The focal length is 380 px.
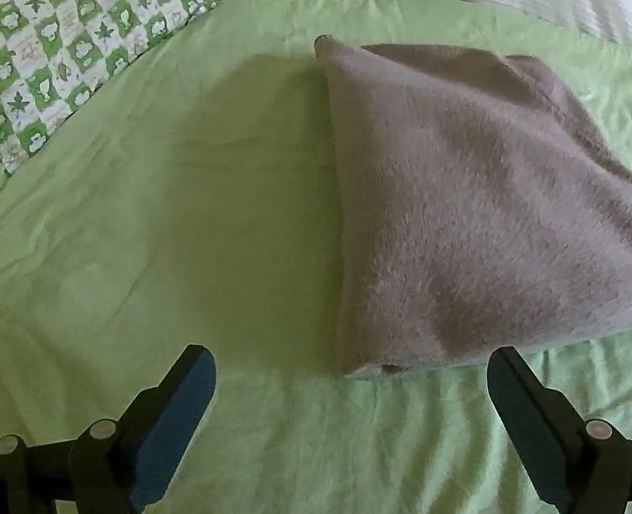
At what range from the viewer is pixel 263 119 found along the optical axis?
351 mm

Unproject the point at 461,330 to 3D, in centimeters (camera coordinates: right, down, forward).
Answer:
(7.3, 3.8, 18.3)

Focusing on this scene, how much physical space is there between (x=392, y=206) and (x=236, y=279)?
4.49 inches

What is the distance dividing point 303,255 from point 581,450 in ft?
0.711

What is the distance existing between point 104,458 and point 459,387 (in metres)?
0.188

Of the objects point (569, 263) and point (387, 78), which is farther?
point (387, 78)

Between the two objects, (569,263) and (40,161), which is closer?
(569,263)

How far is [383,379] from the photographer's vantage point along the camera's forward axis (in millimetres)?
207

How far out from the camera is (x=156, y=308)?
24.2cm

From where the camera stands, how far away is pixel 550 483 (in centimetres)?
6.4

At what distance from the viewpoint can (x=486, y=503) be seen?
0.522ft

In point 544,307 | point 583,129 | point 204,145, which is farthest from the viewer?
point 204,145

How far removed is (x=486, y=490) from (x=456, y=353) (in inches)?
3.17

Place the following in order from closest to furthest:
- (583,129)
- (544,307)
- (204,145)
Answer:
1. (544,307)
2. (583,129)
3. (204,145)

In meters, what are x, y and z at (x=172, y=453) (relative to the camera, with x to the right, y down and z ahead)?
(-0.036, 0.048, 0.082)

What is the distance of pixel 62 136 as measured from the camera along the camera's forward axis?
1.247 ft

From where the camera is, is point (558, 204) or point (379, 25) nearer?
point (558, 204)

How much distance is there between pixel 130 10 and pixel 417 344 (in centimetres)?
54.3

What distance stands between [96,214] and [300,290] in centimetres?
20.0

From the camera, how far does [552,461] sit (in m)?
0.065

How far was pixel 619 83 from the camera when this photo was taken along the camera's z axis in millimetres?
402

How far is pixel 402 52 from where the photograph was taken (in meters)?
0.362

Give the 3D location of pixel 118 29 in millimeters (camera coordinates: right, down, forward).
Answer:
(-279, -301, 409)
